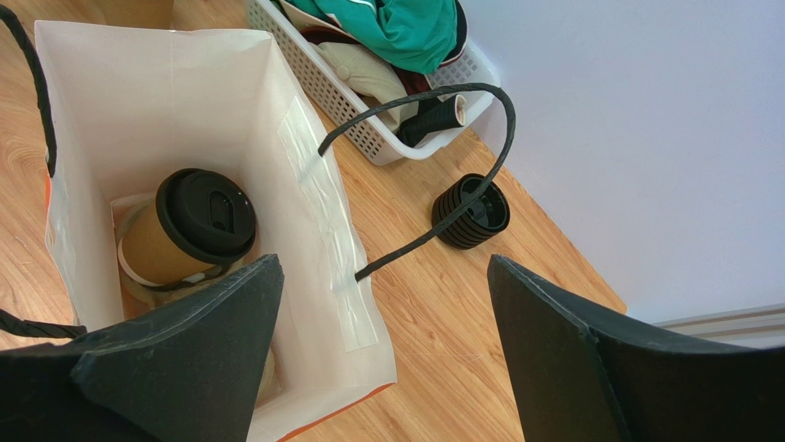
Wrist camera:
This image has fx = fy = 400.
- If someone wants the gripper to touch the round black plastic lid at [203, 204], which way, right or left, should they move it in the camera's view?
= left
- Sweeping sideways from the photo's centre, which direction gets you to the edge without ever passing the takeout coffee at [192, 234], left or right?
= right
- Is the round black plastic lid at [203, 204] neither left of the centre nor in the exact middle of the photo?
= no
